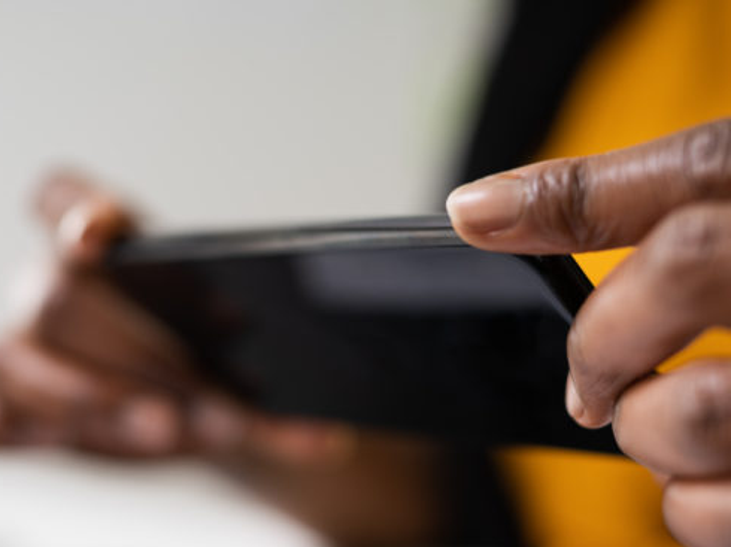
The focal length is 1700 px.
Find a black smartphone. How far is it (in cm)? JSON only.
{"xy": [375, 328], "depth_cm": 49.1}
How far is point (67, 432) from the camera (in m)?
0.671
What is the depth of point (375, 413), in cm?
52.0
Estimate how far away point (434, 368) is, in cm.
48.6
